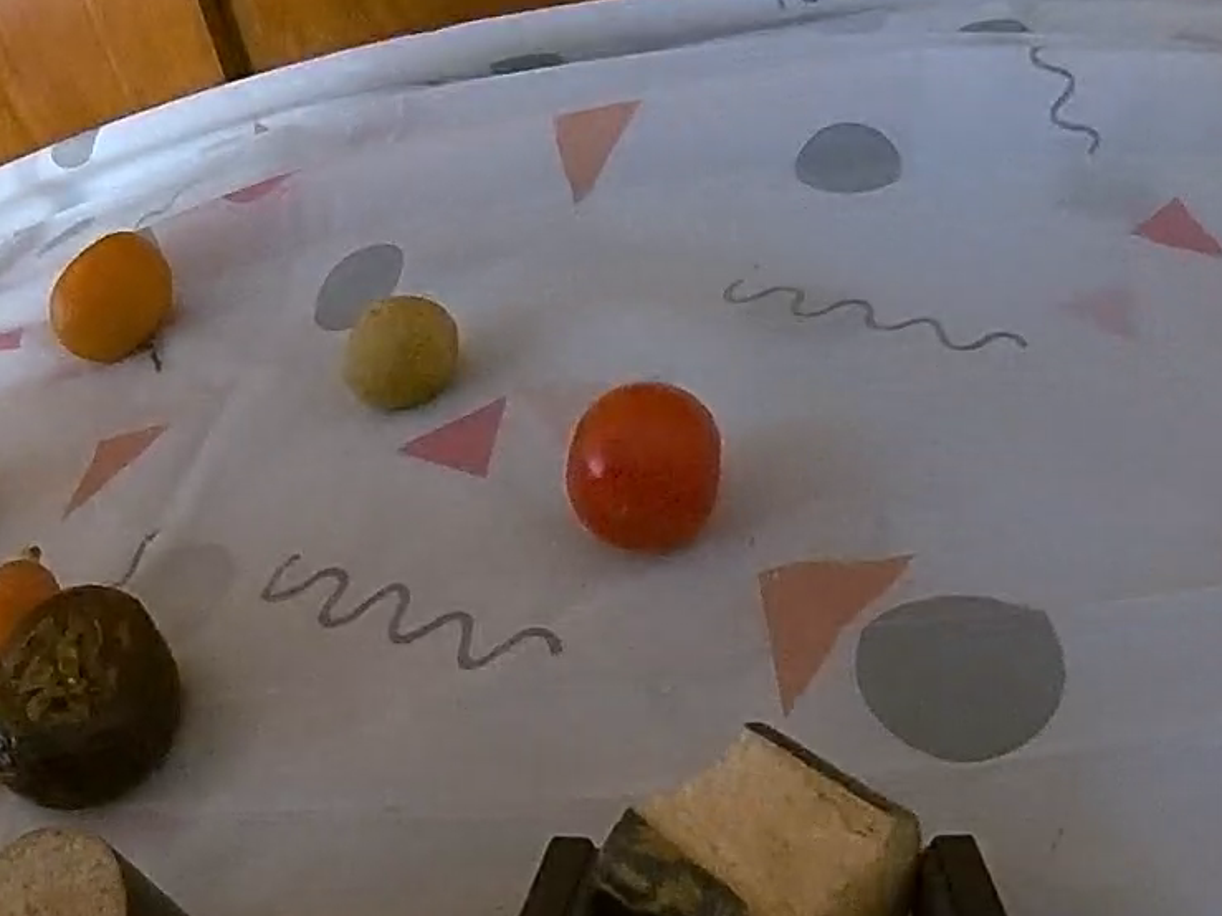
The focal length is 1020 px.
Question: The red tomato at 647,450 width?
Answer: ~1.0 inches

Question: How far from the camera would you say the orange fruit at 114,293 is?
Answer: ~9.6 inches

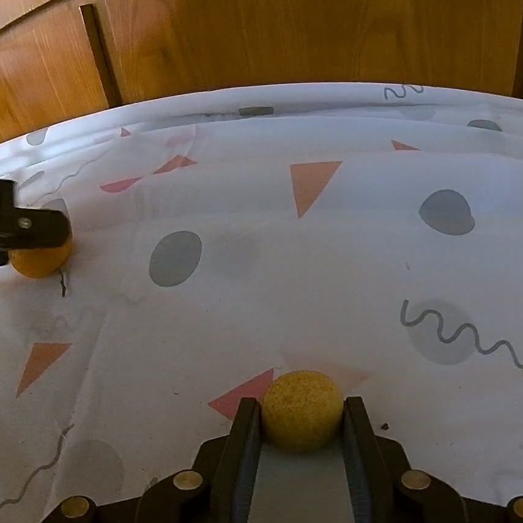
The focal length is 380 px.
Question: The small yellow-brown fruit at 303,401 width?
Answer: ~1.0 inches

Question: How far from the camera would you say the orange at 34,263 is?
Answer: ~6.5 inches

